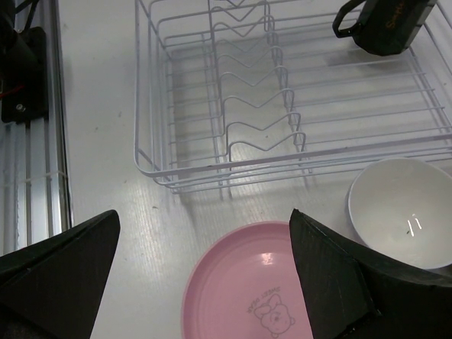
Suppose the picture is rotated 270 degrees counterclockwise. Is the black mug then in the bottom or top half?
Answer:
Bottom
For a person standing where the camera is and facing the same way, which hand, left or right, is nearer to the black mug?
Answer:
Right
